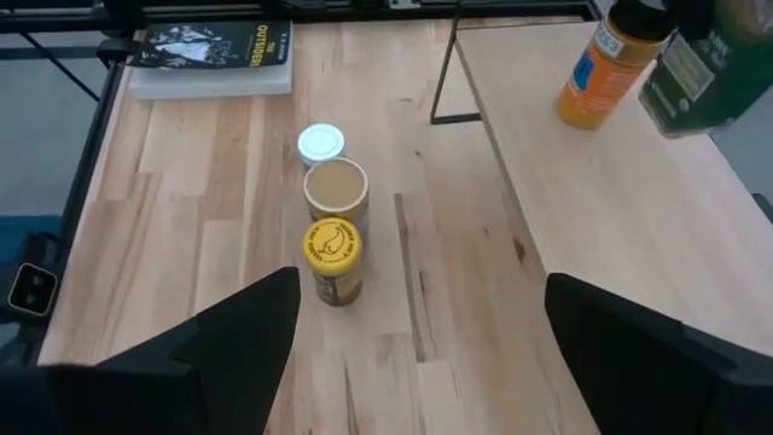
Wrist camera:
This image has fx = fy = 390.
<question>Hit the black lid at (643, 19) from its left side, as seen in the image: would it move toward the picture's middle?</question>
<answer>no</answer>
<question>Gripper's trailing side when heading for the black lid, camera view: left or right?</question>
<answer>left</answer>
<question>If the gripper moves right in the camera's view, relative to the yellow-lid jar is it heading away from it or toward it?</question>
<answer>away from it</answer>
<question>Trimming the image from the bottom edge upward, which of the yellow-lid jar or the black lid stays visible longer?</question>
<answer>the black lid</answer>
